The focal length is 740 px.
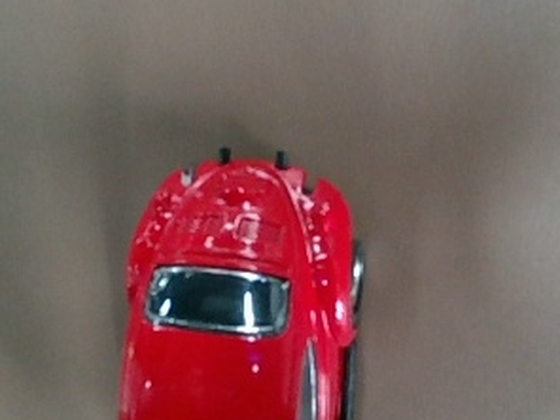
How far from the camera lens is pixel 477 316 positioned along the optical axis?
14.6cm

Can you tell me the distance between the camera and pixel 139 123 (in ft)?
0.501

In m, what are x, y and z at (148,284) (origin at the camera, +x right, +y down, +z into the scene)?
(-0.023, 0.013, 0.126)

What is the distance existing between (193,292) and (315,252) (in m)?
0.023

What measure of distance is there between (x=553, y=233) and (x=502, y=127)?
0.022 m

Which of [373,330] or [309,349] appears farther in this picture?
[373,330]

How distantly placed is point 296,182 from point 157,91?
38 millimetres

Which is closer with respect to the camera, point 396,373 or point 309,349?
point 309,349

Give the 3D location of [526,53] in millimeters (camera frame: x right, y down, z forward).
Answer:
(44, -28, 131)

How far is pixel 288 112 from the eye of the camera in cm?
14.4

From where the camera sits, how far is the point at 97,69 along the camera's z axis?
15.2 cm

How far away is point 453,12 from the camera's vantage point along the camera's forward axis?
0.434ft

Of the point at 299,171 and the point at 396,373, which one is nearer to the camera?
the point at 299,171

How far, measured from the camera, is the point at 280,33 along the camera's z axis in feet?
0.462

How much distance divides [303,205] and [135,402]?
45 mm

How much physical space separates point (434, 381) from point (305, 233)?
0.048 metres

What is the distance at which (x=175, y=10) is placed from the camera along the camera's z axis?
5.69 inches

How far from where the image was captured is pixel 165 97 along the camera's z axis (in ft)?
0.492

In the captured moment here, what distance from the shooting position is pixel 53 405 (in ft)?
0.583

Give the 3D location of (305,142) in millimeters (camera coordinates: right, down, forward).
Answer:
(5, -13, 145)

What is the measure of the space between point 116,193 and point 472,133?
75 mm
